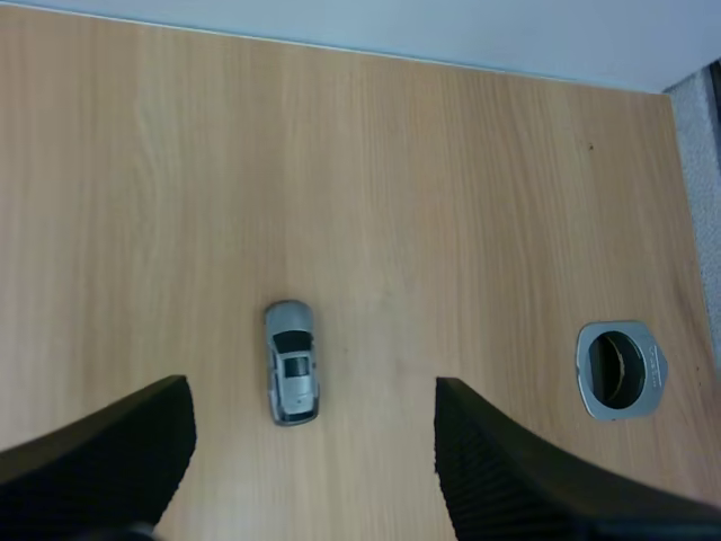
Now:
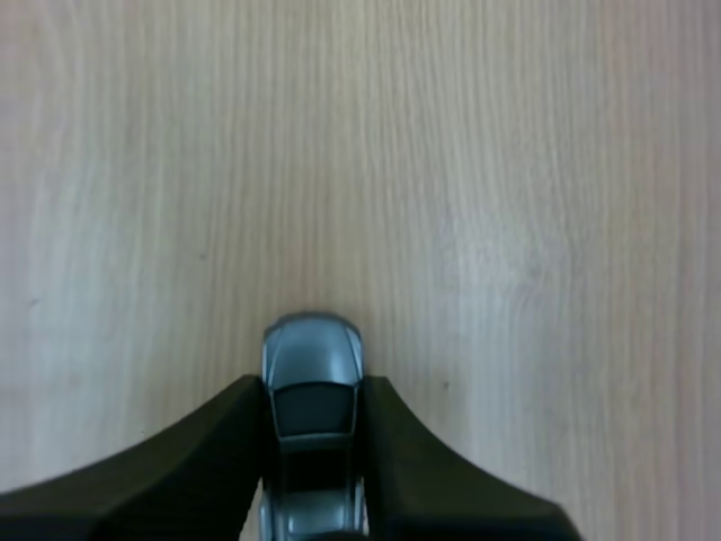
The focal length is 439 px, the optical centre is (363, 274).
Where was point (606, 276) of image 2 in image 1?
[422, 294]
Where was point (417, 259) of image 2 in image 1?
[329, 289]
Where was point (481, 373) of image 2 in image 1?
[364, 344]
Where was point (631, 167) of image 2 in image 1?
[431, 241]
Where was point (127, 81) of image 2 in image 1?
[181, 204]
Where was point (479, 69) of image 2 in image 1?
[356, 195]
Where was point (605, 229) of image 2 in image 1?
[421, 271]
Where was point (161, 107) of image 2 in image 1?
[199, 216]
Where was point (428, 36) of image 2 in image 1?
[331, 180]
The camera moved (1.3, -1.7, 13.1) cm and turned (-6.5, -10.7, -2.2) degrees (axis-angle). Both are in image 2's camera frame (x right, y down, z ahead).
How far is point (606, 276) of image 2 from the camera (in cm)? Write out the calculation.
Same point in image 1: (422, 294)
Lens distortion: small
Without the rotation = (422, 294) rotated by (6.5, 10.7, 2.2) degrees = (509, 248)
Parallax in x = 509 − 606 = -97 px
Pixels from centre = 509 − 363 = 146 px
Depth = (focal length × move right − pixels from centre × move ahead) ÷ parallax = (439 × 1.3 − 146 × 13.1) ÷ (-97) = (570.7 − 1912.6) ÷ (-97) = -1341.9 ÷ (-97) = 13.8 cm
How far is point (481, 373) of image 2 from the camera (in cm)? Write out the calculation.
Same point in image 1: (364, 344)
Lens distortion: small
Without the rotation = (364, 344) rotated by (6.5, 10.7, 2.2) degrees = (445, 296)
Parallax in y = 296 − 373 = -77 px
Pixels from centre = 296 − 274 = 22 px
Depth = (focal length × move down − pixels from centre × move ahead) ÷ parallax = (439 × (-1.7) − 22 × 13.1) ÷ (-77) = (-746.3 − 288.2) ÷ (-77) = -1034.5 ÷ (-77) = 13.4 cm
